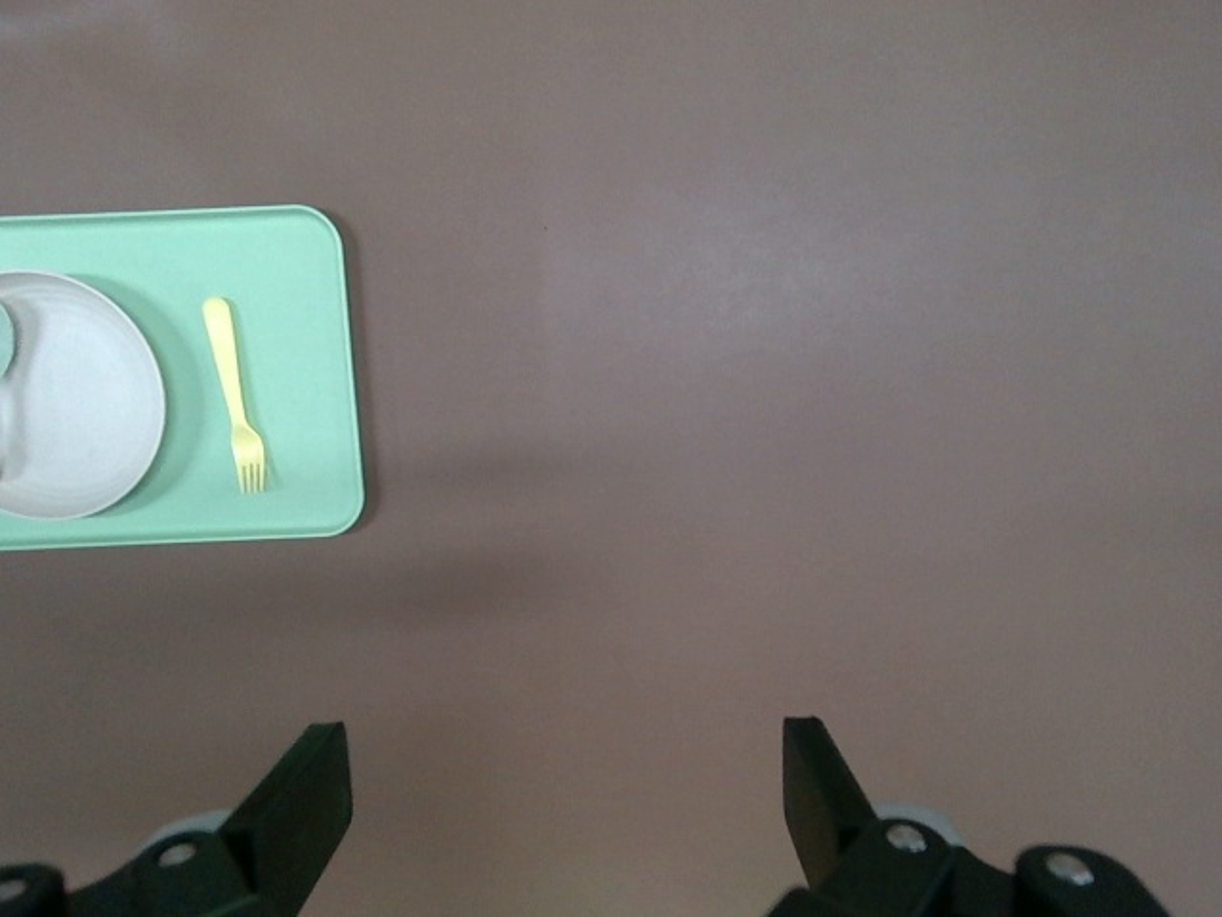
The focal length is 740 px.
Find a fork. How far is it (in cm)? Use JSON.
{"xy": [231, 371], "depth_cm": 59.4}
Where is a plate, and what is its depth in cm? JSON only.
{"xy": [75, 404], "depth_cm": 59.7}
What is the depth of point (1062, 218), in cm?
58.4
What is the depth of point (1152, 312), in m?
0.595
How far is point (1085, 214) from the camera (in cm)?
58.4
